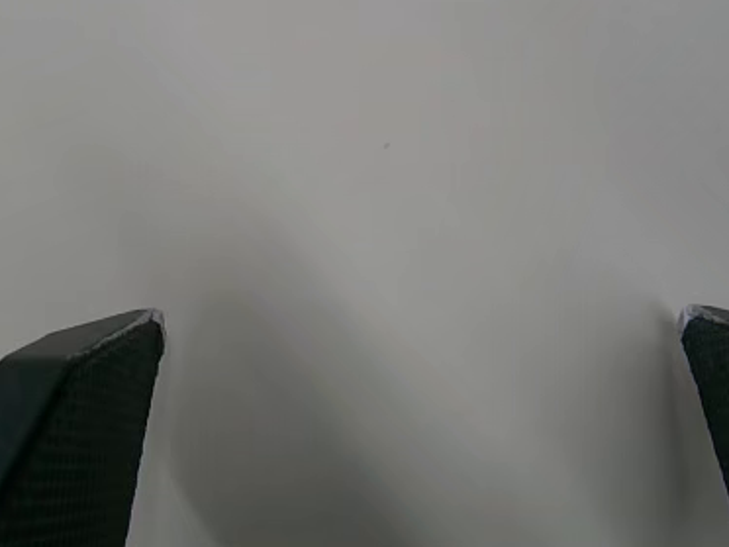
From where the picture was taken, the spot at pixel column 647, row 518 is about 9.6 cm away.
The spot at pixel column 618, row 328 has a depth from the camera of 10.3 cm.
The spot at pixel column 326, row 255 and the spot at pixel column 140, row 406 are 3.4 cm apart.
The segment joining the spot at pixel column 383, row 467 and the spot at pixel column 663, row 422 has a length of 3.7 cm.
